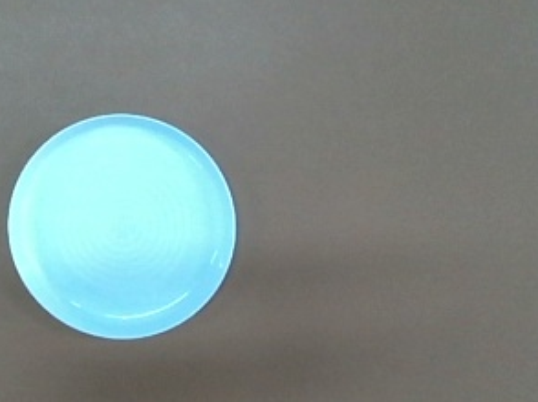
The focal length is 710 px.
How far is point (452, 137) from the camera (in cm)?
58.7
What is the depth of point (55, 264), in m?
0.59
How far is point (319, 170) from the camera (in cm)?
58.9
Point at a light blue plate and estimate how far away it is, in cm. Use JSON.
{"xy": [121, 225], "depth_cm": 58.7}
